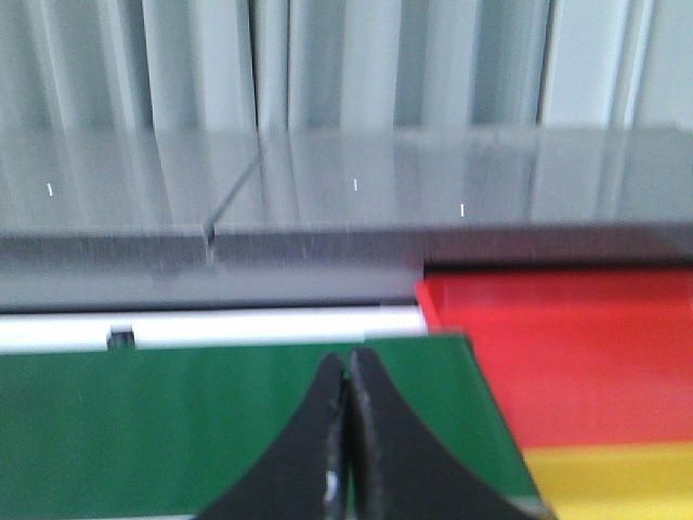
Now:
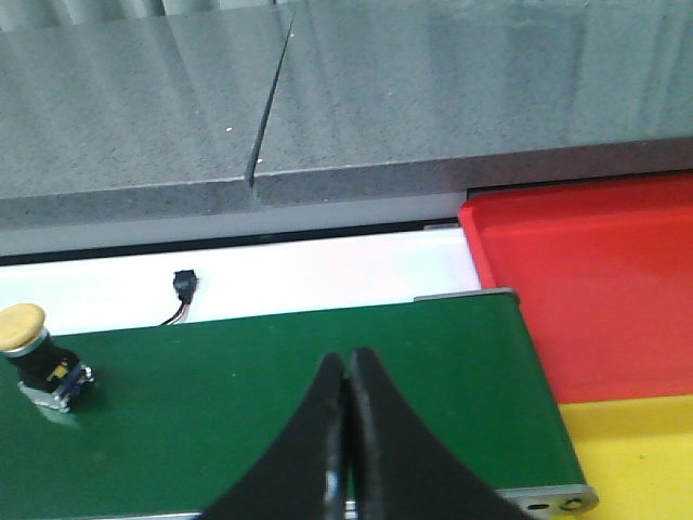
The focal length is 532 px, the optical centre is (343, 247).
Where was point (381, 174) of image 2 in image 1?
[341, 242]
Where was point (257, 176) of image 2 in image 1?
[217, 234]
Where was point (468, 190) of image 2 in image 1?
[425, 267]
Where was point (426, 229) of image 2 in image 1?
[382, 305]
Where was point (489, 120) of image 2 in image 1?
[447, 209]
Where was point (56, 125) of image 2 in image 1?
[22, 188]
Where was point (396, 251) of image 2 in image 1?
[352, 325]
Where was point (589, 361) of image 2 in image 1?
[550, 429]
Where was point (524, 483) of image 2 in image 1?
hidden
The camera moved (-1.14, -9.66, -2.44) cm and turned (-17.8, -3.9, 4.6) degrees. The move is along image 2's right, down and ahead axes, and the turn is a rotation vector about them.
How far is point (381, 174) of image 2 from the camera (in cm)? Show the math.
In image 1: (341, 242)
Lens distortion: small
Corrected for the turn = (341, 242) rotated by (17.8, 3.9, -4.6) degrees = (371, 69)
Disparity in y = 69 - 174 = -105 px
Pixels from centre = 69 - 247 = -178 px
Depth = (focal length · move down - pixels from centre · move ahead) / disparity = (532 · (-9.66) - (-178) · (-2.44)) / (-105) = (-5139.12 - 434.32) / (-105) = -5573.44 / (-105) = 53.1 cm
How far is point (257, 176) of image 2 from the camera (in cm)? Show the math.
In image 1: (217, 234)
Lens distortion: small
Corrected for the turn = (217, 234) rotated by (17.8, 3.9, -4.6) degrees = (242, 73)
Disparity in y = 73 - 176 = -103 px
Pixels from centre = 73 - 247 = -174 px
Depth = (focal length · move down - pixels from centre · move ahead) / disparity = (532 · (-9.66) - (-174) · (-2.44)) / (-103) = (-5139.12 - 424.56) / (-103) = -5563.68 / (-103) = 54.0 cm
